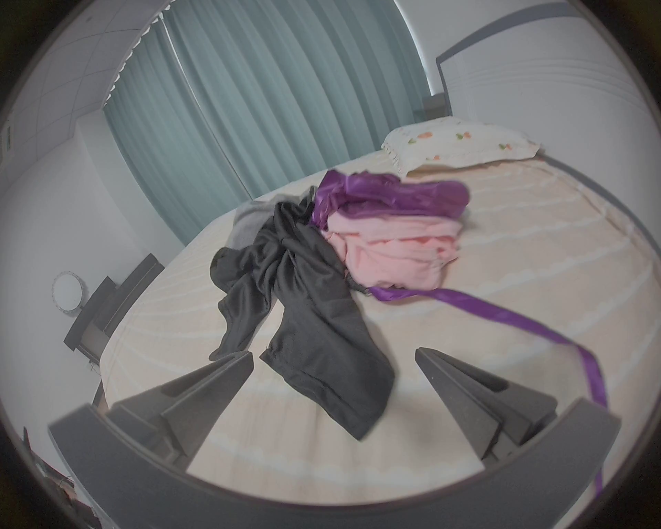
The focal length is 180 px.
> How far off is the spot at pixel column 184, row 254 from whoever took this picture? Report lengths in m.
0.953 metres
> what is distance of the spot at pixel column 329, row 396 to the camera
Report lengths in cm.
13.6 centimetres
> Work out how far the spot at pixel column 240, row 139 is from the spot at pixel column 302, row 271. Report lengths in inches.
62.8 inches
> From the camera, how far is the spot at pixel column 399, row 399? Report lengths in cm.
12.3 centimetres
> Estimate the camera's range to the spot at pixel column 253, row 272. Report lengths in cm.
31.1 centimetres
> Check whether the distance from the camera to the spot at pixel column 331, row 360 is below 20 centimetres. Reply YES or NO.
YES
